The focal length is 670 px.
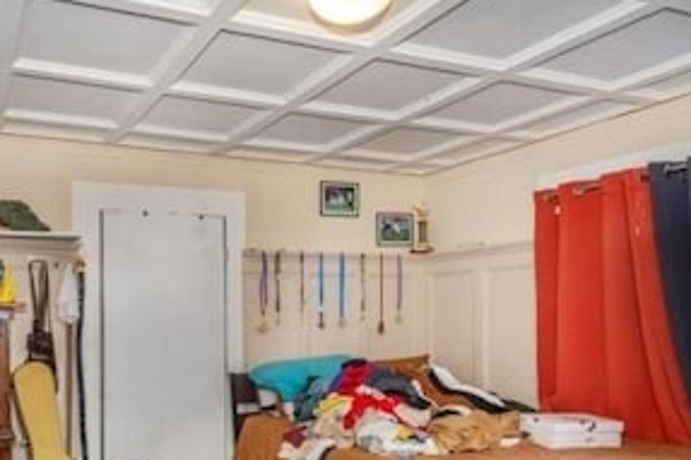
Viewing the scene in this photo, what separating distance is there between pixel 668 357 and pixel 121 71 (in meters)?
2.77

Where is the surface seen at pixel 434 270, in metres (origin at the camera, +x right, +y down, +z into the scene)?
(0.61, 0.32, 4.98)

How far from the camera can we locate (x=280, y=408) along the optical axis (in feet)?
13.0

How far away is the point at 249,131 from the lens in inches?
150

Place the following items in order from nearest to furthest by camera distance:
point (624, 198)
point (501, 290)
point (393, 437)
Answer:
point (393, 437)
point (624, 198)
point (501, 290)

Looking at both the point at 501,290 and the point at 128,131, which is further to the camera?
the point at 501,290

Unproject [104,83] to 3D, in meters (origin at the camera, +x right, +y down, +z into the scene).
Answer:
(-1.10, -0.65, 2.97)

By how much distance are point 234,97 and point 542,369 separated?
229 centimetres

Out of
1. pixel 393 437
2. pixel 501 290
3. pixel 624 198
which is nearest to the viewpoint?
pixel 393 437

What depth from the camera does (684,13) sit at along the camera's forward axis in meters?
2.65

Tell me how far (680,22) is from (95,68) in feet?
7.43

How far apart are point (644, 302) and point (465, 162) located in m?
1.71

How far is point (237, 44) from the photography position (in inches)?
105

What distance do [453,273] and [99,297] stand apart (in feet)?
7.95

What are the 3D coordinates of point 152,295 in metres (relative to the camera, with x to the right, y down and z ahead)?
(-1.21, 0.41, 4.00)

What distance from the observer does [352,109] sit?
139 inches

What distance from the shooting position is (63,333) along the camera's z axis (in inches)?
147

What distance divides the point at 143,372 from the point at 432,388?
69.8 inches

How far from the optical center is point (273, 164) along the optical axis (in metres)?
4.56

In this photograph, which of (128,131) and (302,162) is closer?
(128,131)

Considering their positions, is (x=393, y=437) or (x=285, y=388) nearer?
(x=393, y=437)

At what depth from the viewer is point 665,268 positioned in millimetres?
3295

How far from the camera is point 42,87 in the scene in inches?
118
